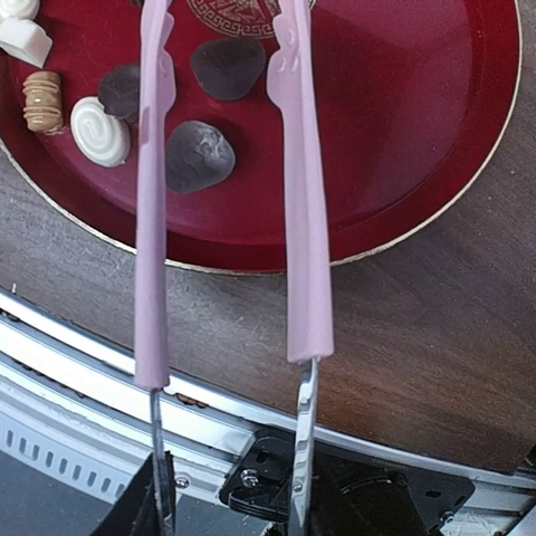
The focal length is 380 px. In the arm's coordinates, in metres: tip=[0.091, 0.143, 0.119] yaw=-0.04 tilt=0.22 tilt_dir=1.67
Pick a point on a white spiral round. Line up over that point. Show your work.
White spiral round: at (102, 136)
Spot straight below the gripper: (237, 325)
Offset right in the picture ~ -0.062 m
Offset up in the picture ~ 0.101 m
Picture right, in the arm's axes = (cos(yaw), sin(yaw)) = (cos(-0.04), sin(-0.04)) = (0.999, -0.040)
Picture up, in the arm's axes = (-sin(yaw), cos(yaw)) = (0.040, 0.999)
Move = offset right * picture right + offset up * picture up = -0.062 * (0.999, -0.040) + 0.101 * (0.040, 0.999) = (-0.058, 0.103) m
Goal = tip + move = (0.091, 0.143) + (-0.058, 0.103) = (0.033, 0.246) m
Distance to move = sqrt((-0.058)**2 + 0.103**2) = 0.118 m
Lined up already (within 0.02 m)? 0.118 >= 0.02, so no
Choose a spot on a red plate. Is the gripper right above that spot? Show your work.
Red plate: at (417, 75)
Spot straight below the gripper: (237, 325)
Offset right in the picture ~ 0.100 m
Offset up in the picture ~ 0.137 m
Picture right, in the arm's axes = (cos(yaw), sin(yaw)) = (cos(-0.04), sin(-0.04)) = (0.999, -0.040)
Picture up, in the arm's axes = (-sin(yaw), cos(yaw)) = (0.040, 0.999)
Move = offset right * picture right + offset up * picture up = 0.100 * (0.999, -0.040) + 0.137 * (0.040, 0.999) = (0.105, 0.133) m
Goal = tip + move = (0.091, 0.143) + (0.105, 0.133) = (0.196, 0.276) m
Distance to move = sqrt(0.105**2 + 0.133**2) = 0.169 m
Lined up (within 0.02 m)? 0.169 >= 0.02, so no
